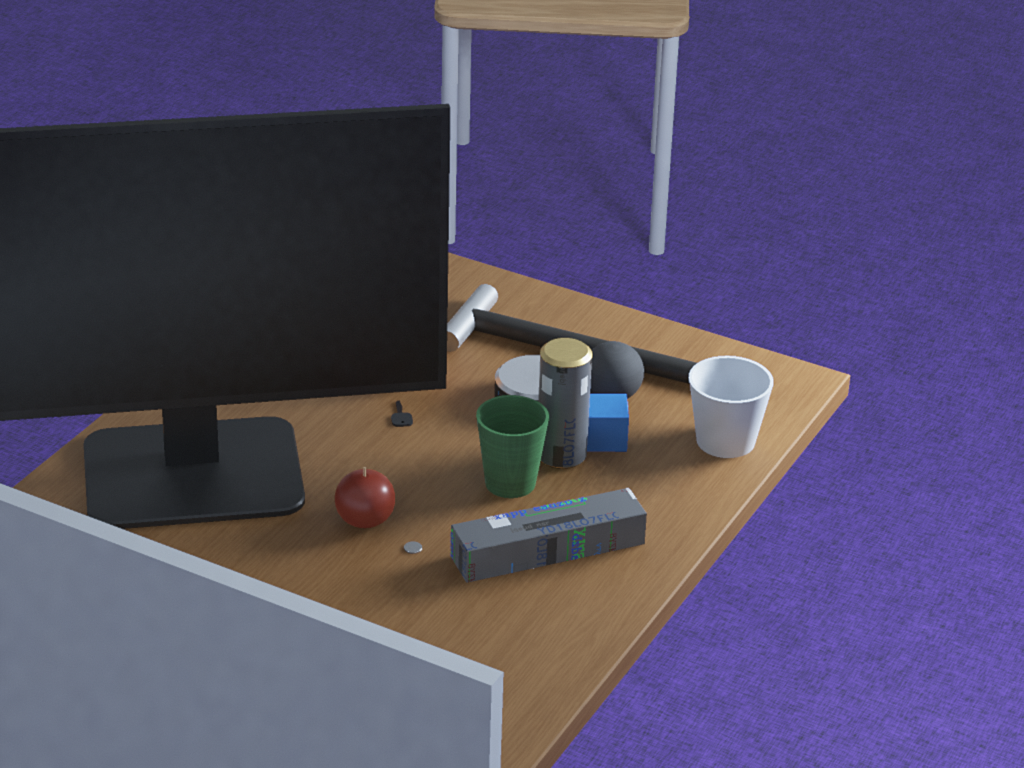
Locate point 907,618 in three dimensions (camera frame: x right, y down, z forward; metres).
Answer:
(0.583, 0.346, 3.754)

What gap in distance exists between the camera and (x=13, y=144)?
238.7 cm

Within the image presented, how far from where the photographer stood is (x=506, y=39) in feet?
17.476

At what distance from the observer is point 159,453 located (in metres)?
2.648

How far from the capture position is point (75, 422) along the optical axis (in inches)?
162.10

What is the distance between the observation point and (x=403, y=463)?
2662 mm

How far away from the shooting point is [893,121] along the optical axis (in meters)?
5.066

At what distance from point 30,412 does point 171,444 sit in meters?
0.150

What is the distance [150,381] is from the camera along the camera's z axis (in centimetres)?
255.7

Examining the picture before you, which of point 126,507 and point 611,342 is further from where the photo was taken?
point 611,342

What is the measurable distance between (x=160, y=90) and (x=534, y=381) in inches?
99.85

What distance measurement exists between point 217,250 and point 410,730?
56.5cm

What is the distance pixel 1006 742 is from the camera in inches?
139.02

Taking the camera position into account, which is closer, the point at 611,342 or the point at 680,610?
the point at 611,342

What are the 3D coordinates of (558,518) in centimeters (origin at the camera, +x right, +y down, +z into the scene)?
(4.6, 13.3, 252.3)

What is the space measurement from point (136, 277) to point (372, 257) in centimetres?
23.2

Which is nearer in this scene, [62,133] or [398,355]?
[62,133]
